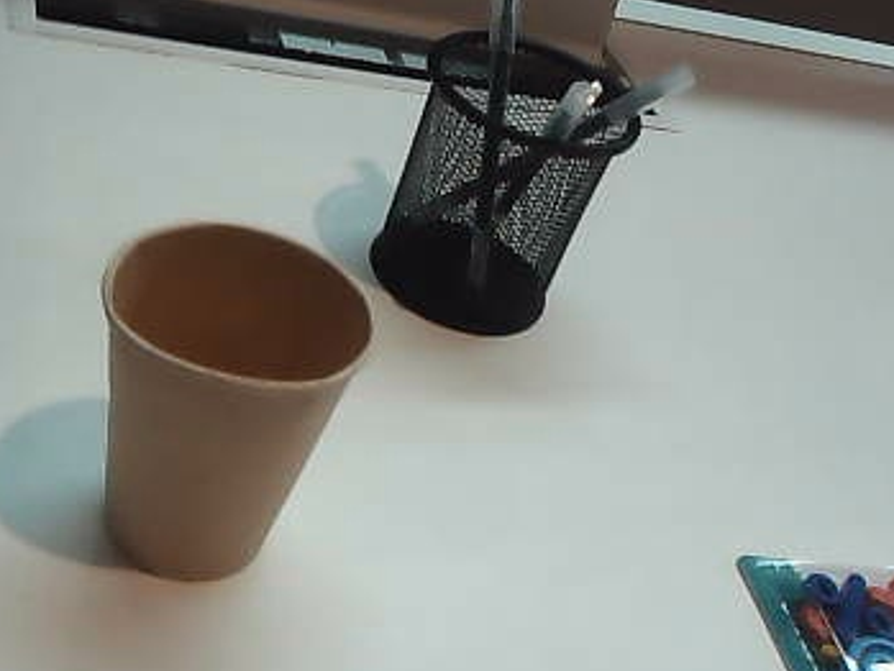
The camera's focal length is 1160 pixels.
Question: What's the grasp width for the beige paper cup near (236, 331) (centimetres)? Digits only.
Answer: 6.3

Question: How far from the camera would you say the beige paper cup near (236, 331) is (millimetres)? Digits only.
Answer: 367

